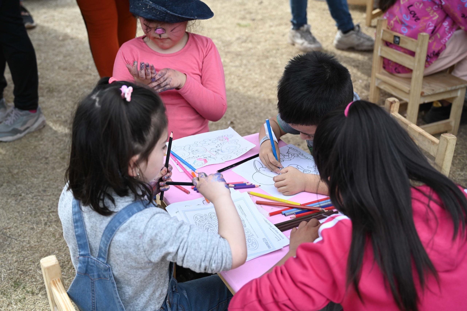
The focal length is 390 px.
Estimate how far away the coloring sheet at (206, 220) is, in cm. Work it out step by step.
Edge pixels: (166, 207), (288, 243)
True span across the line of sight ≈ 36.1 cm
Span in pixels = √((288 - 166)² + (243 - 207)²) = 127 px
Depth = focal length × true span / span in pixels = 390 × 36.1 / 127 = 110.9 cm
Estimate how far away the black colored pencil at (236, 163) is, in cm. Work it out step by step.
Edge pixels: (217, 172), (258, 155)
True span across the line of sight ≈ 16.3 cm
Span in pixels = √((258 - 217)² + (172 - 155)²) = 44 px
Depth = focal length × true span / span in pixels = 390 × 16.3 / 44 = 144.5 cm
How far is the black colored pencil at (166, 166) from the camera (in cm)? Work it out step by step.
Edge pixels: (172, 131), (160, 200)
True span across the line of sight ≈ 23.1 cm
Span in pixels = √((172 - 160)² + (200 - 131)²) = 70 px
Depth = focal length × true span / span in pixels = 390 × 23.1 / 70 = 128.7 cm
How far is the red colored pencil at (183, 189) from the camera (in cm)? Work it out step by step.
Edge pixels: (175, 185), (189, 193)
True span across the line of sight ≈ 5.5 cm
Span in pixels = √((189 - 175)² + (193 - 185)²) = 16 px
Depth = focal length × true span / span in pixels = 390 × 5.5 / 16 = 134.1 cm
